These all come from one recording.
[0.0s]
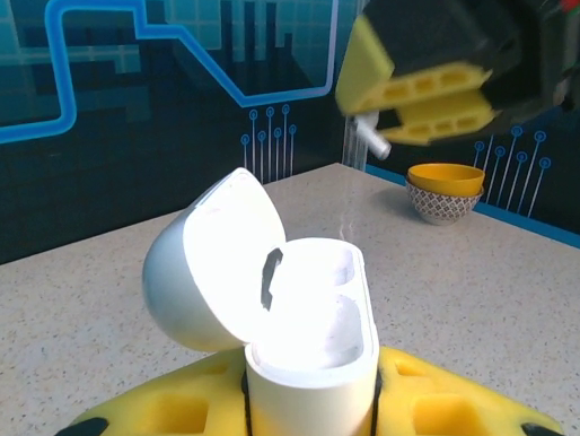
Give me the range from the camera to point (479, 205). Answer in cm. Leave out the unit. 77.1
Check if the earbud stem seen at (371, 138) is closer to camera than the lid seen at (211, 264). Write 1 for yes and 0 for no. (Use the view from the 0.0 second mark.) 0
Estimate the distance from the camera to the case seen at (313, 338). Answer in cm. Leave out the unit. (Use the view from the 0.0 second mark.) 7.0
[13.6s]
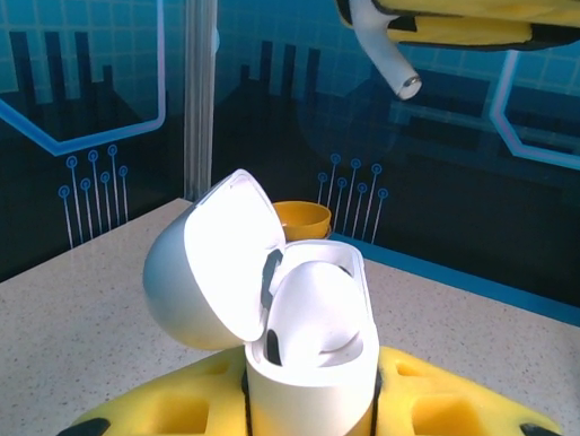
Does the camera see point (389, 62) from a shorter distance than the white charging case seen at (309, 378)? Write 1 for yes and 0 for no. 0
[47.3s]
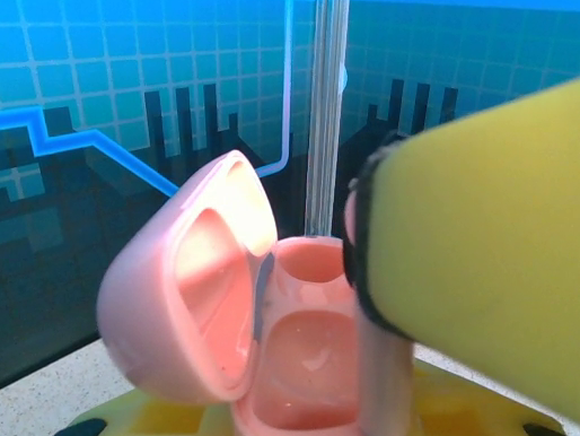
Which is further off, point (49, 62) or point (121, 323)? point (49, 62)
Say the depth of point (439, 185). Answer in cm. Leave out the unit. 3.6
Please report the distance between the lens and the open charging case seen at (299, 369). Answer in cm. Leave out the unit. 6.4
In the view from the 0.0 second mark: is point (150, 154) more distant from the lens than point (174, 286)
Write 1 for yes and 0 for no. 1
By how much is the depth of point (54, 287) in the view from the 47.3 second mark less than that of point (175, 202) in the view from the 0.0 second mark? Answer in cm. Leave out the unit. 16.5
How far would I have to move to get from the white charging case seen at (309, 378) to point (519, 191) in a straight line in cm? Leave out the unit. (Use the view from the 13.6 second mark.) 66.8
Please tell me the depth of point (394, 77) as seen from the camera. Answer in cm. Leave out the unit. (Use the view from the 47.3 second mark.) 66.4
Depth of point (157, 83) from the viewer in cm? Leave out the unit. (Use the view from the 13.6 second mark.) 72.9
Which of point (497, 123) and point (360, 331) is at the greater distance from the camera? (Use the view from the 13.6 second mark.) point (497, 123)
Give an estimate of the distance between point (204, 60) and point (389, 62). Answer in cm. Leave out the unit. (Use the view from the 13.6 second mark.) 73.7
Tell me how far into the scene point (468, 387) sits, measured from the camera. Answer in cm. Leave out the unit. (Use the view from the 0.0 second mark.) 6.8
